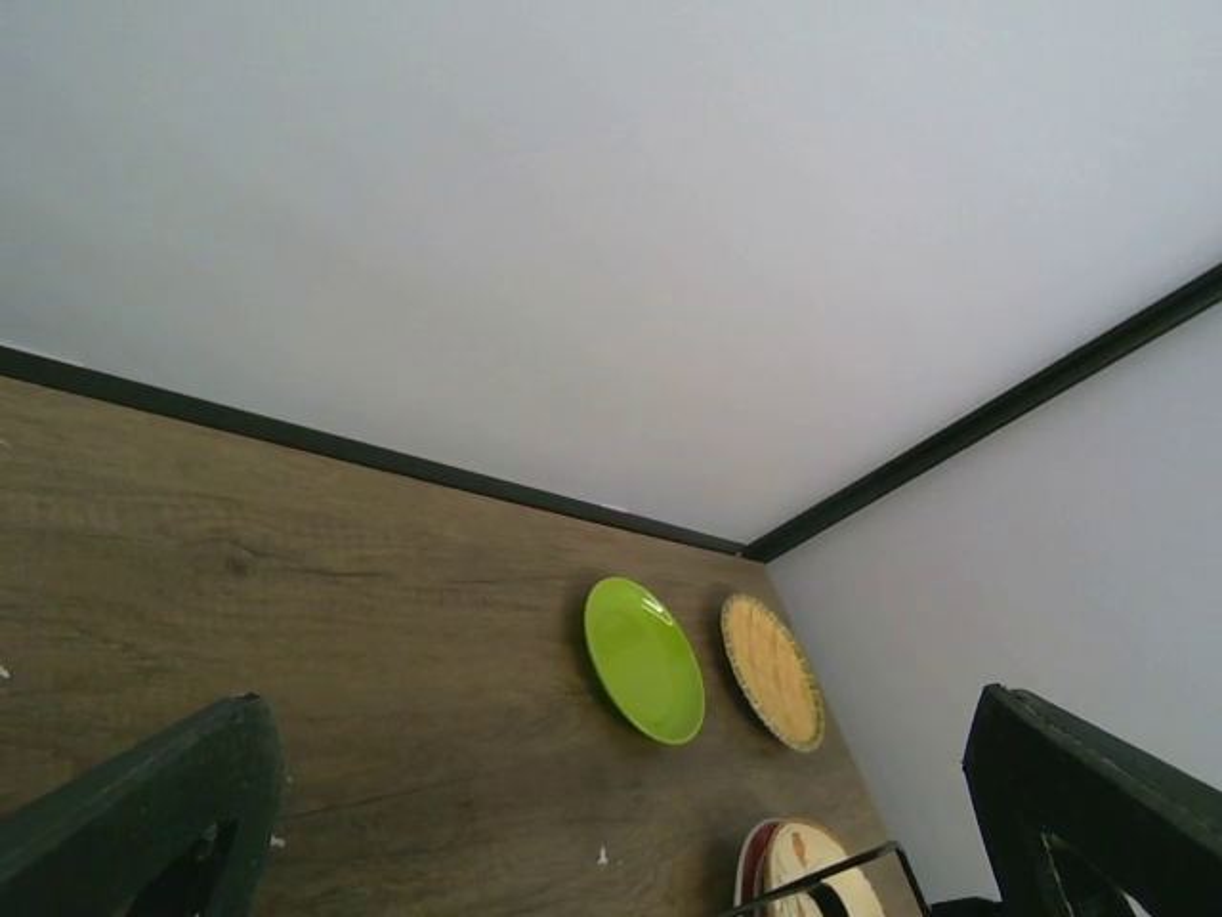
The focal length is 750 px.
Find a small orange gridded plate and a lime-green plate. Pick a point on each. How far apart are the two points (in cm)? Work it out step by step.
Small orange gridded plate: pixel (770, 667), depth ≈ 82.9 cm
Lime-green plate: pixel (638, 644), depth ≈ 66.3 cm
Gap in the image plane ≈ 16.4 cm
Depth gap = 82.9 - 66.3 = 16.6 cm
Total distance = √(gap in the image plane² + depth gap²) = √(16.4² + 16.6²) = 23.3 cm
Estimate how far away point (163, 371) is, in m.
0.453
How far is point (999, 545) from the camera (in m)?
0.889
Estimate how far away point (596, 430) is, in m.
0.677
